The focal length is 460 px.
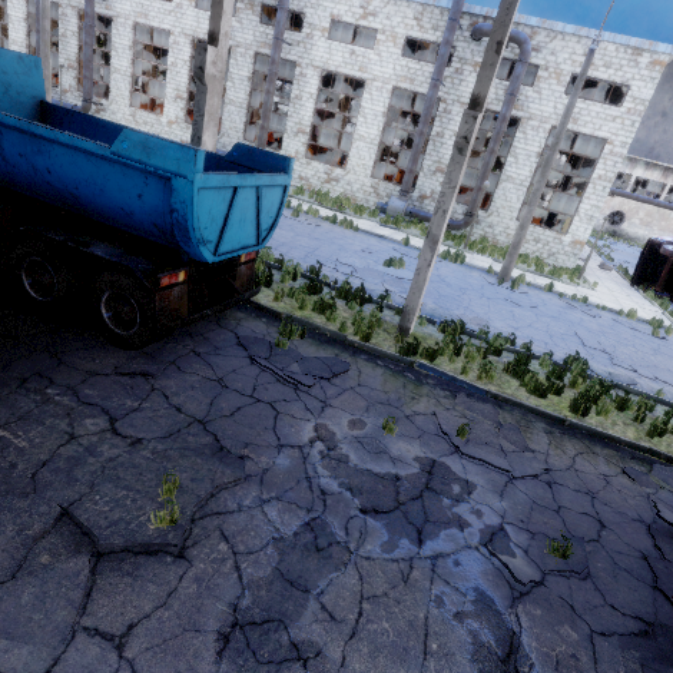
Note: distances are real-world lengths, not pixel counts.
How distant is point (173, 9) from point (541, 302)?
28.8 metres

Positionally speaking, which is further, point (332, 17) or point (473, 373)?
point (332, 17)

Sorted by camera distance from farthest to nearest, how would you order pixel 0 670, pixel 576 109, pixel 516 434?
pixel 576 109, pixel 516 434, pixel 0 670

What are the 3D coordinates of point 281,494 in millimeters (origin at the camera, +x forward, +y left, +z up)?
(5375, 623, -1824)

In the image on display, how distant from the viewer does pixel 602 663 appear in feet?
14.2

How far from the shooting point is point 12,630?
11.7 ft

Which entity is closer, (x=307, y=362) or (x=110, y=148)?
(x=110, y=148)

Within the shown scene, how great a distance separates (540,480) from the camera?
265 inches

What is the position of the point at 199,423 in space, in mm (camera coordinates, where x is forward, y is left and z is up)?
(6206, 1799, -1143)

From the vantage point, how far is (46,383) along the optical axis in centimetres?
625

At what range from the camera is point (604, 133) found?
22813 millimetres

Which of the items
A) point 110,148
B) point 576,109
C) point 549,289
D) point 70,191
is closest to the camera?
point 110,148

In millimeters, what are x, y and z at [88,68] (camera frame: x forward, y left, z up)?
(30873, 16385, 17833)

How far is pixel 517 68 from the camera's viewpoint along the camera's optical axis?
73.1 ft

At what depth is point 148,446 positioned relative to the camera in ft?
18.4

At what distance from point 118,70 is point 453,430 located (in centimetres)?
3519

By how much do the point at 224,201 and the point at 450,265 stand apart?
1377 centimetres

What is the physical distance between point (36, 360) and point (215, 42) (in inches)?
310

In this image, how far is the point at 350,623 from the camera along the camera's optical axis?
4163mm

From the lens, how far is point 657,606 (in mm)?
5079

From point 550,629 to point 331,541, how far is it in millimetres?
2319

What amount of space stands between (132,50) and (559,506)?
3646cm
